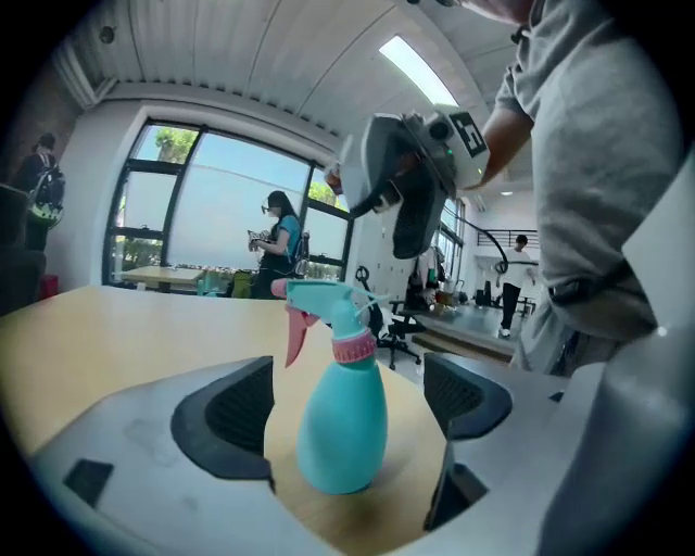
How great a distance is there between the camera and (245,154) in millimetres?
1755

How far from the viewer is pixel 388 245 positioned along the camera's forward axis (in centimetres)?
249.7

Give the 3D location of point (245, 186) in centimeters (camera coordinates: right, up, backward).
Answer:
(-144.8, 129.8, -186.1)

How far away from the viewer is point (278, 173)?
2.088 metres

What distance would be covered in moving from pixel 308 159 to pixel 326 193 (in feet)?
2.110

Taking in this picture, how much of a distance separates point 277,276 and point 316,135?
2.091 metres

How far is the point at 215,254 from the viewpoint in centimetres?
177.7

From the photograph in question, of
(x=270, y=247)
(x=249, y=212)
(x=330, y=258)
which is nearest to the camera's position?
(x=270, y=247)

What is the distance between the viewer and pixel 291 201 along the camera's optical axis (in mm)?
2288

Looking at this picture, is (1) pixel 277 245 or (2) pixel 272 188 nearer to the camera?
(1) pixel 277 245

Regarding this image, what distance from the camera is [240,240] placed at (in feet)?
6.408

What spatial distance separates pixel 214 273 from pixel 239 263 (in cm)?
36.1

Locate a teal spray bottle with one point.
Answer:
(342, 419)

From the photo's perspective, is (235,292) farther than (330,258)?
No

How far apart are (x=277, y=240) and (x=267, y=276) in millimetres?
359

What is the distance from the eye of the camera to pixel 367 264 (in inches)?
100.07

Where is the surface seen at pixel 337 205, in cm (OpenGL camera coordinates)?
(-24.0, 131.4, -274.8)

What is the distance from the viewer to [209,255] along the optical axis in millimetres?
1726
